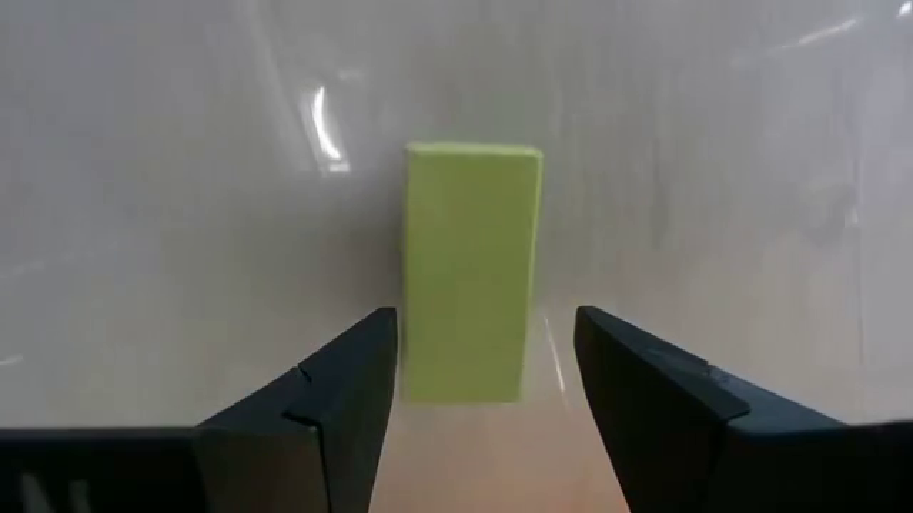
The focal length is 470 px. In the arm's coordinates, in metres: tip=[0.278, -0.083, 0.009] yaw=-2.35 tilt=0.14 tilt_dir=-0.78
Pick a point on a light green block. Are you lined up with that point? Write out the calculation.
Light green block: at (471, 268)
Where the gripper would land: (497, 325)
Error right in the picture ≈ -0.006 m
Error up in the picture ≈ 0.015 m
Picture right, in the arm's axes = (cos(yaw), sin(yaw)) = (cos(-2.35), sin(-2.35)) = (-0.703, -0.711)
Picture up, in the arm's axes = (-sin(yaw), cos(yaw)) = (0.711, -0.703)
Move = error right × picture right + error up × picture up = -0.006 × (-0.703, -0.711) + 0.015 × (0.711, -0.703) = (0.015, -0.006) m
New position = tip + move = (0.278, -0.083) + (0.015, -0.006) = (0.293, -0.089) m
Length of the move = √(0.015² + (-0.006)²) = 0.016 m
Lined up (within 0.02 m)? 0.016 < 0.02, so yes
